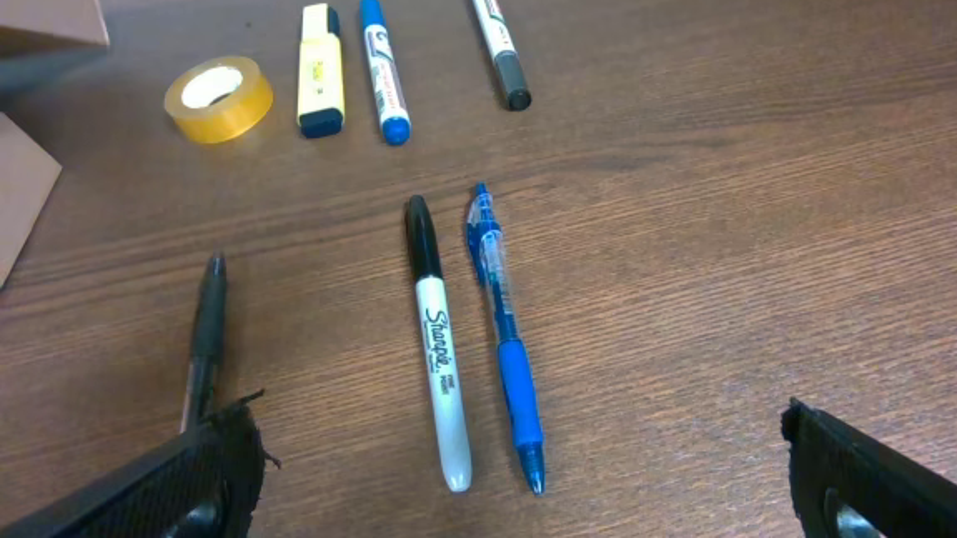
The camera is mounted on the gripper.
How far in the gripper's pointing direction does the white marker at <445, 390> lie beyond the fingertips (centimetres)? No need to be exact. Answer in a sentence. Depth-wise, along the approach, the white marker at <445, 390> lies in front of the fingers by 9 centimetres.
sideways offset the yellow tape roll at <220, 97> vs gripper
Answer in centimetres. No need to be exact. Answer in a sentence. Laterally, the yellow tape roll at <220, 97> lies away from the gripper tips by 18 centimetres to the left.
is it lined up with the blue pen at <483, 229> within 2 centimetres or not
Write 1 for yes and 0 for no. 0
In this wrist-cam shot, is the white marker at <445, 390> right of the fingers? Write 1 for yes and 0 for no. 0
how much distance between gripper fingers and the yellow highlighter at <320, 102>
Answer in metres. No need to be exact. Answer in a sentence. The gap from the gripper tips to the yellow highlighter at <320, 102> is around 0.26 metres.
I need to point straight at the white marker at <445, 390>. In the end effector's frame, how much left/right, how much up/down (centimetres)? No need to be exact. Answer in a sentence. Move the gripper 3 centimetres to the left and 7 centimetres down.
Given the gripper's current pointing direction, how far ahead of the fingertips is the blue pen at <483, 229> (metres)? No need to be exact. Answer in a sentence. Depth-wise, along the approach, the blue pen at <483, 229> lies in front of the fingers by 0.16 metres.
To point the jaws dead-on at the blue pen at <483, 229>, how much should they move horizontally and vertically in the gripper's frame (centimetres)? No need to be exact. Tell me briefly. Go 2 centimetres to the left and 3 centimetres down.
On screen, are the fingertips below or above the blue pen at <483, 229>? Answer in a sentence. The fingertips appear below the blue pen at <483, 229> in the frame.
